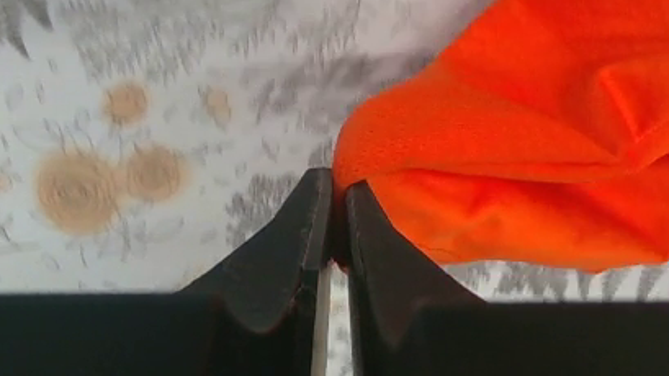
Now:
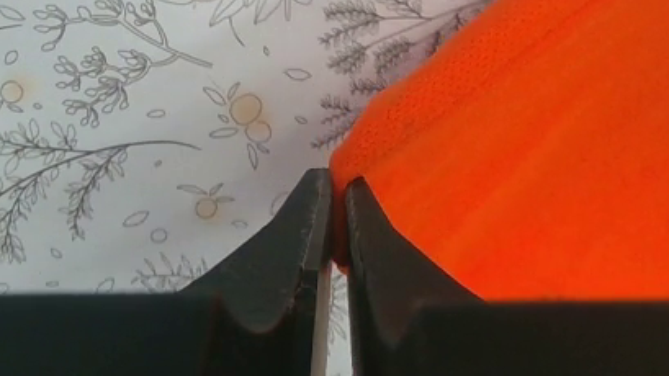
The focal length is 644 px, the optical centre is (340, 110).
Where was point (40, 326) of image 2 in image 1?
on the gripper
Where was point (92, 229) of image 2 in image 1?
out of view
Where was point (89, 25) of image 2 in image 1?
out of view
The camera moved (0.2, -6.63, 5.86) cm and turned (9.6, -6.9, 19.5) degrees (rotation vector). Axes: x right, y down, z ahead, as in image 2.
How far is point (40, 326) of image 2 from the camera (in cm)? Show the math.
Same point in image 1: it moves with the camera, so can't triangulate
Estimated depth ≈ 3.3 cm
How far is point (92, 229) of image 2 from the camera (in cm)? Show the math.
Same point in image 1: out of view, so can't triangulate
Estimated depth ≈ 25.5 cm
